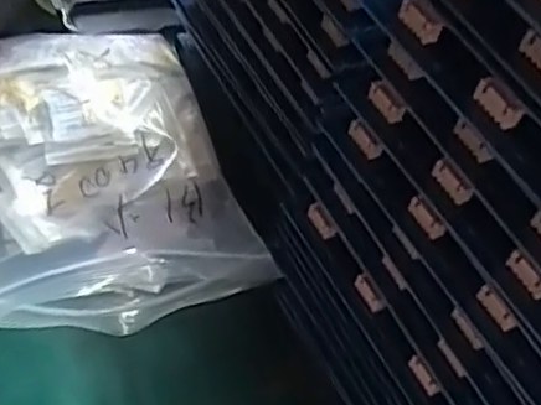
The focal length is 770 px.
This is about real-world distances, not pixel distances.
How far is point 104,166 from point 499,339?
233mm

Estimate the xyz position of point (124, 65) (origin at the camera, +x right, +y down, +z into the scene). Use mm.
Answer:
(-89, -84, 470)

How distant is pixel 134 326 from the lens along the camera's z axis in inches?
14.81

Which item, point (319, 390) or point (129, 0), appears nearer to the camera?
point (319, 390)

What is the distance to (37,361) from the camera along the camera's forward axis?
1.190 ft

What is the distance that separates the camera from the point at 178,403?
1.186 ft

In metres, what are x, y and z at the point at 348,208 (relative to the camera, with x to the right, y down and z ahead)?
(0.033, 0.003, 0.328)

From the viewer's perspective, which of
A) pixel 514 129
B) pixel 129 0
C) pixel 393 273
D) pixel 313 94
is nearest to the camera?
pixel 514 129

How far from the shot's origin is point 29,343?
1.192 feet

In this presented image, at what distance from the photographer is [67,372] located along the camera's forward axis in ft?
1.19

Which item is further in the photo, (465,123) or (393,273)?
(393,273)

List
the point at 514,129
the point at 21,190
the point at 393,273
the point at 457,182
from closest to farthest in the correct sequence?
the point at 514,129
the point at 457,182
the point at 393,273
the point at 21,190

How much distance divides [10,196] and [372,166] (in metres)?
0.21

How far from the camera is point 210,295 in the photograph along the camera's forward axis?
385 millimetres

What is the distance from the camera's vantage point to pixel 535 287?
0.772ft

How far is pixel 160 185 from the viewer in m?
0.40

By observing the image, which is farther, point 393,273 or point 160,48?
point 160,48

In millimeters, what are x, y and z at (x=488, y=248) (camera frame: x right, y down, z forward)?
(71, 15, 249)

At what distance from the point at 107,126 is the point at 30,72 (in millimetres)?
70

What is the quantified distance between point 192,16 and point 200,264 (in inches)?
7.35

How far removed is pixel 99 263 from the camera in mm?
354

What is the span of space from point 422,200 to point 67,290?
0.582 feet

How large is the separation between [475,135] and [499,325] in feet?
0.21
